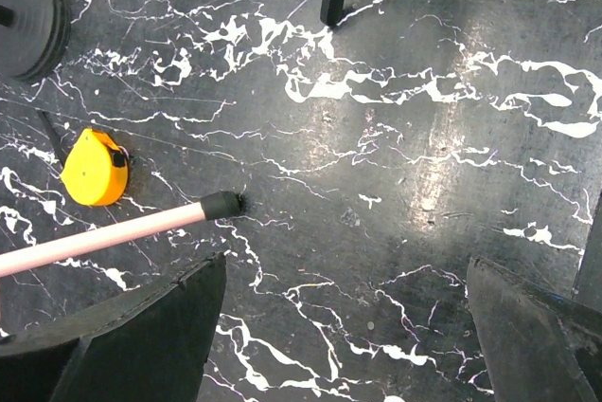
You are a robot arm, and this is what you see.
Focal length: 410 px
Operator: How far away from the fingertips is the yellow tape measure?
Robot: About 12 inches
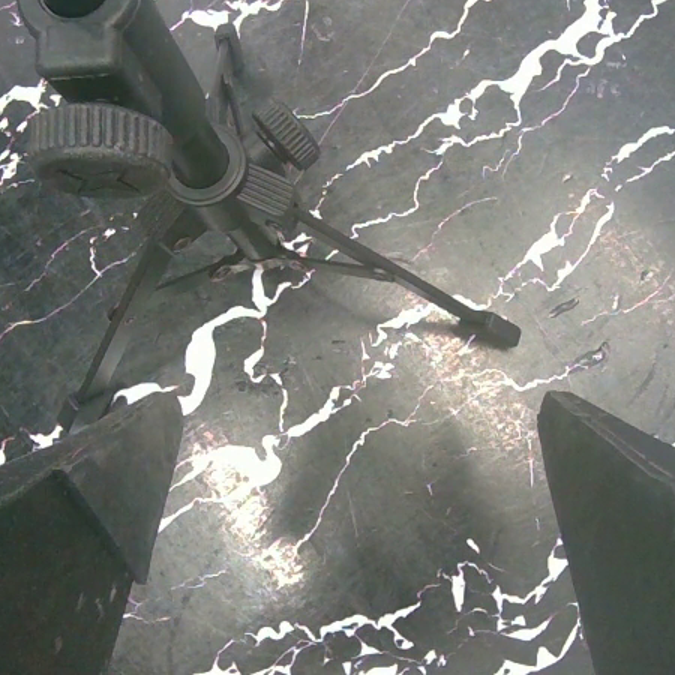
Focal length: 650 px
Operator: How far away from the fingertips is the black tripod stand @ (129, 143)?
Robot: About 3 inches
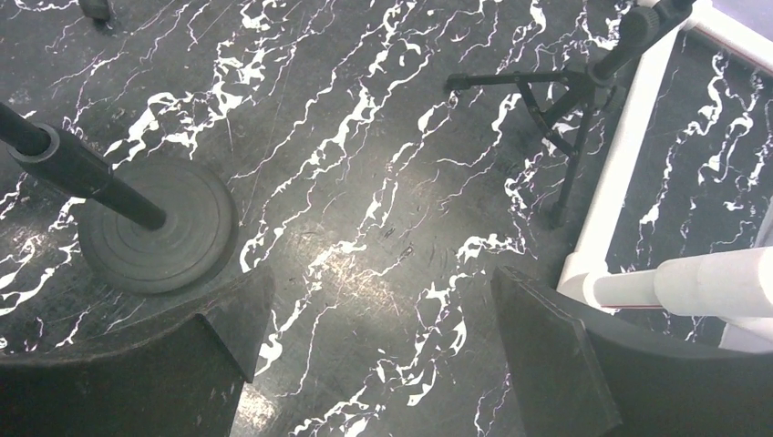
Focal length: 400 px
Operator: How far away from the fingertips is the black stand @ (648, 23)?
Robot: About 9 inches
